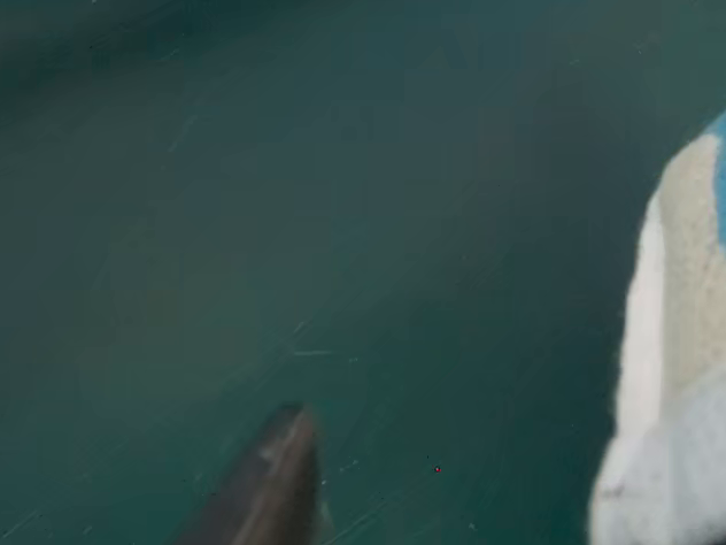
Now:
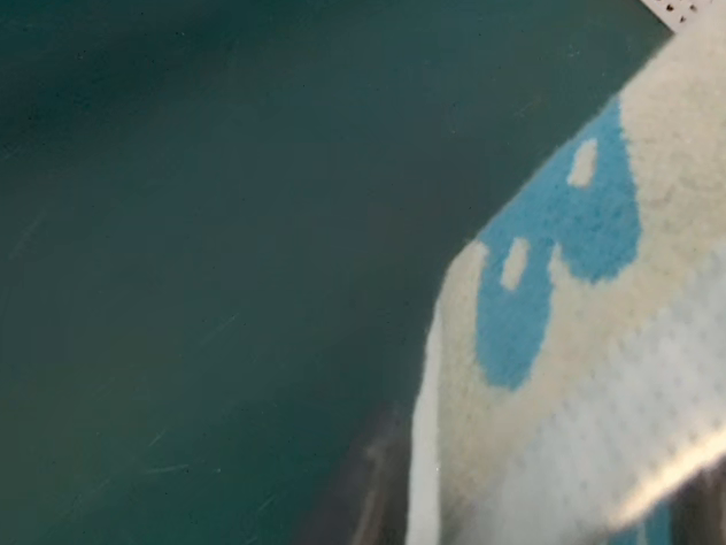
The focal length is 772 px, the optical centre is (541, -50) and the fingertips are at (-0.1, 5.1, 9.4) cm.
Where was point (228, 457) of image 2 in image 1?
[365, 347]
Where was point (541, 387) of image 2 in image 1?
out of view
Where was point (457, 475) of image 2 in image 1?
[697, 345]
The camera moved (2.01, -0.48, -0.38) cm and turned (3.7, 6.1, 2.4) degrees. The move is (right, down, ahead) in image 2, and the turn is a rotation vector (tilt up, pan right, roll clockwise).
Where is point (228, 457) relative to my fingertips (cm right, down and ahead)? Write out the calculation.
In image 1: (365, 347)
Lens distortion: small
Corrected for the turn = (365, 347) rotated by (-3.7, -6.1, -2.4) degrees = (287, 435)
Parallax in x = 287 - 228 = 59 px
Pixels from centre = 287 - 541 = -254 px
Depth = (focal length * move right - pixels from centre * move ahead) / parallax = (772 * 2.01 - (-254) * (-0.38)) / 59 = (1551.72 - 96.52) / 59 = 1455.2 / 59 = 24.7 cm
Right of the camera ≈ -10.0 cm
Down from the camera ≈ 15.1 cm
Offset = (right, down, depth) - fingertips = (-10.0, 15.1, 24.7) - (-0.1, 5.1, 9.4) = (-9.9, 10.0, 15.3) cm
Is that point where the fingertips would close? no
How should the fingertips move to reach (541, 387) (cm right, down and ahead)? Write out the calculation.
In image 1: out of view, so can't triangulate
Depth ≈ 8.0 cm
Right of the camera ≈ 0.0 cm
Down from the camera ≈ 4.2 cm
Offset = (right, down, depth) - fingertips = (0.0, 4.2, 8.0) - (-0.1, 5.1, 9.4) = (0.1, -0.9, -1.4) cm
Is that point where the fingertips would close? maybe
